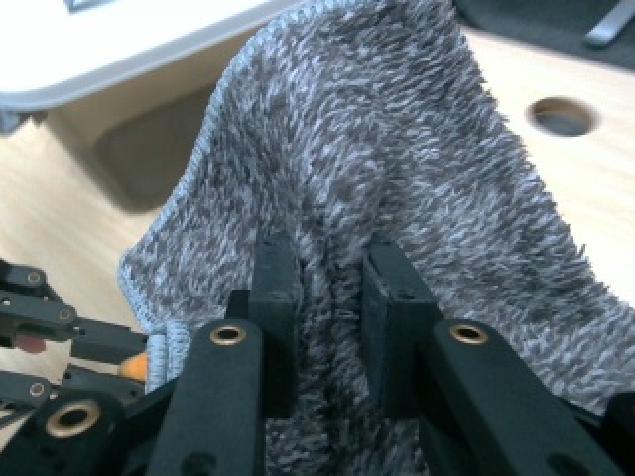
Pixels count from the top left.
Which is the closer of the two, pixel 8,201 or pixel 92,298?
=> Pixel 92,298
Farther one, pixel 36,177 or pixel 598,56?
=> Pixel 598,56
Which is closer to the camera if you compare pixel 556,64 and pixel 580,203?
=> Pixel 580,203
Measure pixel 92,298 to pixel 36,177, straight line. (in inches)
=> 6.0 in
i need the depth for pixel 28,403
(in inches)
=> 6.3 in
